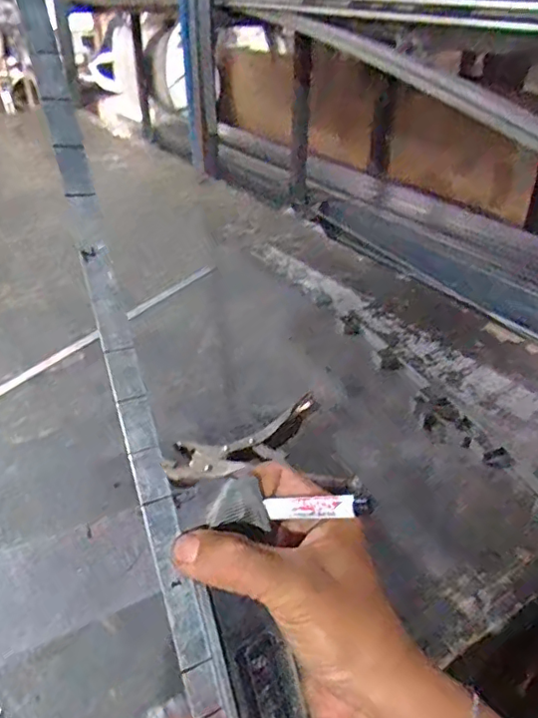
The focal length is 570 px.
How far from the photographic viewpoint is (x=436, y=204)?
161.2 centimetres

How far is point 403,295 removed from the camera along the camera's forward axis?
3.190ft

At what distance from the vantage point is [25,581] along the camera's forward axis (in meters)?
0.249

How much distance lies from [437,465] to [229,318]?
40.0 centimetres

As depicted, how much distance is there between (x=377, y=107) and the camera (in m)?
1.759

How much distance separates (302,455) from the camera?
0.632 metres

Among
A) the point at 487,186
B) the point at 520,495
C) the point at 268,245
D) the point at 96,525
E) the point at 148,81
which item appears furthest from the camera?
the point at 148,81

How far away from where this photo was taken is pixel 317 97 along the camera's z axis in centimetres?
196.1

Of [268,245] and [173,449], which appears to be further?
[268,245]

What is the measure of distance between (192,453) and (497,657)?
0.567 m

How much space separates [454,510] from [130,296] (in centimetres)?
62.5

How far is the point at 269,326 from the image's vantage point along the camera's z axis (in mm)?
867

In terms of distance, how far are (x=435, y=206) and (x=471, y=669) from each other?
119.0cm

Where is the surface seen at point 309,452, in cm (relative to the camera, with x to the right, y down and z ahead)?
(4.6, 10.6, 64.3)

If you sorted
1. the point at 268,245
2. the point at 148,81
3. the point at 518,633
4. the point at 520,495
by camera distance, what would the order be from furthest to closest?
the point at 148,81 → the point at 268,245 → the point at 518,633 → the point at 520,495

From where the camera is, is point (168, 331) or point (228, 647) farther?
point (168, 331)

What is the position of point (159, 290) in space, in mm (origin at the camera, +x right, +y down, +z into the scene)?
(-187, -117, 971)

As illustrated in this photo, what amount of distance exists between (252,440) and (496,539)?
26.6cm

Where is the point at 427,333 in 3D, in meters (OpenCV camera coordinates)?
(0.241, -0.039, 0.860)

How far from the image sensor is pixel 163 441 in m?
0.643

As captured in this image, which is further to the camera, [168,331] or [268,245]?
[268,245]

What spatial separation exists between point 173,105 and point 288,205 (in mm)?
1052

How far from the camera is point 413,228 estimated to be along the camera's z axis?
1554 millimetres
